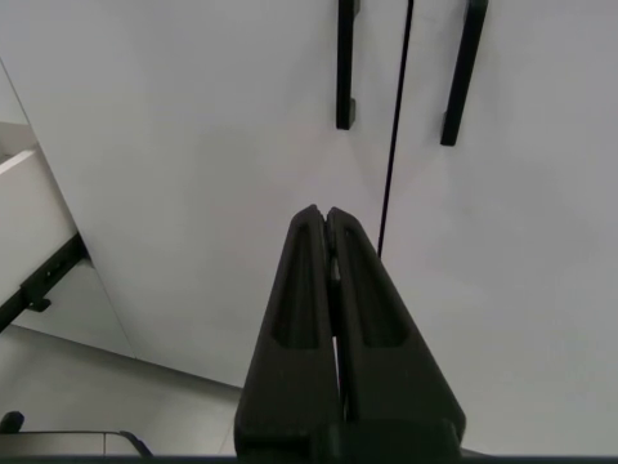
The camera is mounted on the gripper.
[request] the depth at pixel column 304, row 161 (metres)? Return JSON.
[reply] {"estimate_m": 0.387}
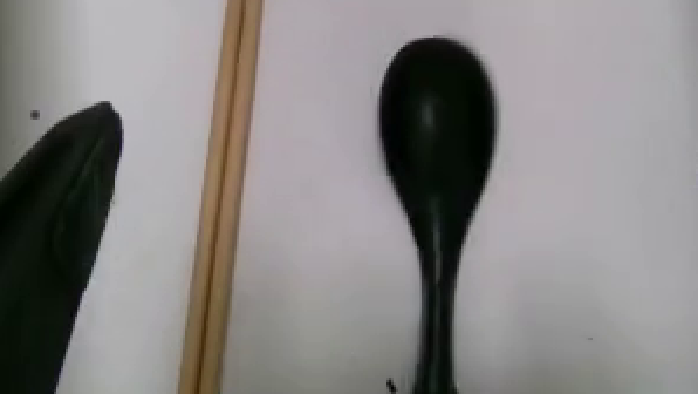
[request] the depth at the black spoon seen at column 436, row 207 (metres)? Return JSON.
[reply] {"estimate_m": 0.258}
